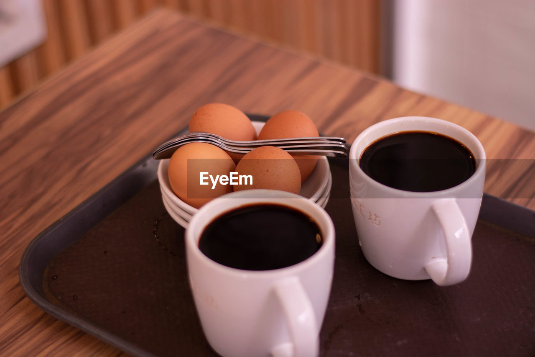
Operator: From the camera's viewpoint, is the coffee cup handle at pixel (454, 245) closer in than the brown egg at pixel (292, 131)? Answer yes or no.
Robot: yes
Operator: How far does the camera sit from the white coffee cup at pixel (416, 214)?
Robot: 0.506 m
Operator: How far back from the lens is the black coffee in cup at pixel (261, 237)?
Robot: 0.498 m
